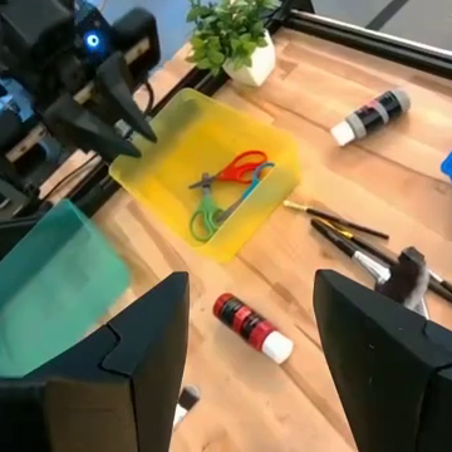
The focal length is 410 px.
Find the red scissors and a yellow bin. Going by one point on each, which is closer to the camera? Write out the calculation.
Red scissors: at (239, 171), depth: about 60.0 cm
Yellow bin: at (205, 132), depth: about 67.9 cm
Depths: 60.0 < 67.9
Answer: red scissors
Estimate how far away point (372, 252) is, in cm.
45.3
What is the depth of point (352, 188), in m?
0.507
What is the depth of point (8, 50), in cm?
32.6
